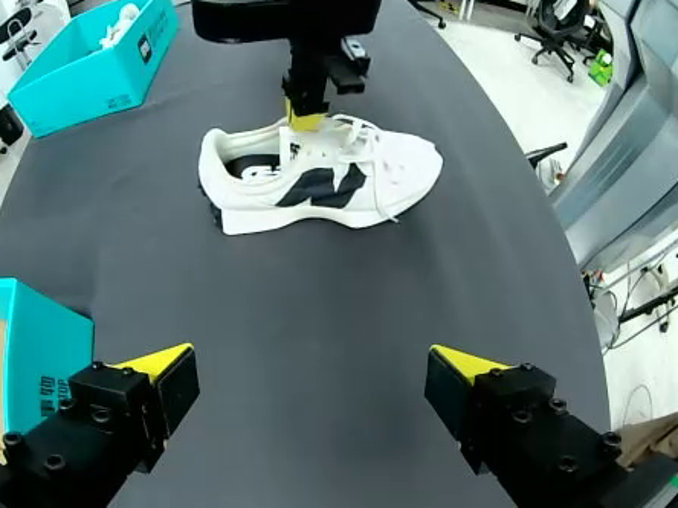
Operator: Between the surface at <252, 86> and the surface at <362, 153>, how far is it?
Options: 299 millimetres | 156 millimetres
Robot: 299 millimetres
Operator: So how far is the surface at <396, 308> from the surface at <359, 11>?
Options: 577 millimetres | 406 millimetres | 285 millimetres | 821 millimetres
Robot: 285 millimetres
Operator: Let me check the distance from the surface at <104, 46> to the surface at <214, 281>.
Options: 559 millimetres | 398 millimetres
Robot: 559 millimetres
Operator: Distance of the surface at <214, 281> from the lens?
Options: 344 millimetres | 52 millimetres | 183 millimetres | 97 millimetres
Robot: 344 millimetres
